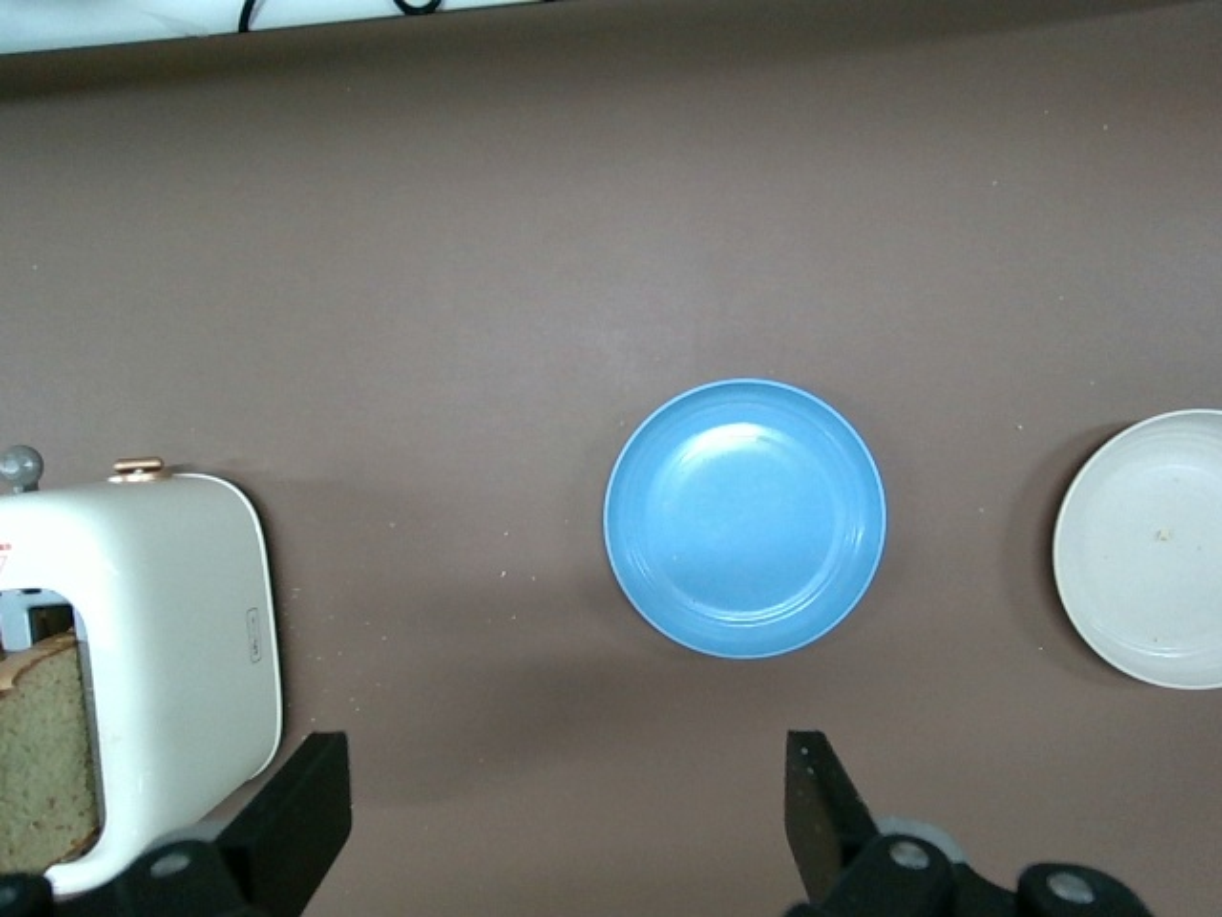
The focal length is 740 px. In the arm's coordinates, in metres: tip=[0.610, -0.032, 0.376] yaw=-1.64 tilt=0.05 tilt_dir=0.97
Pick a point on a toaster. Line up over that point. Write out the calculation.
Toaster: at (191, 660)
Where the gripper would land: (624, 519)
Gap right in the image ≈ -0.257 m
Gap up in the image ≈ -0.067 m
Image right, in the arm's axes = (cos(yaw), sin(yaw)) = (cos(-1.64), sin(-1.64)) = (-0.069, -0.998)
Image up, in the arm's axes = (-sin(yaw), cos(yaw)) = (0.998, -0.069)
Move = gap right × image right + gap up × image up = -0.257 × (-0.069, -0.998) + (-0.067) × (0.998, -0.069) = (-0.049, 0.261) m
New position = tip + move = (0.610, -0.032) + (-0.049, 0.261) = (0.561, 0.229) m
Distance to move = √((-0.049)² + 0.261²) = 0.266 m
Lined up before moving (within 0.02 m)? 0.266 ≥ 0.02, so no
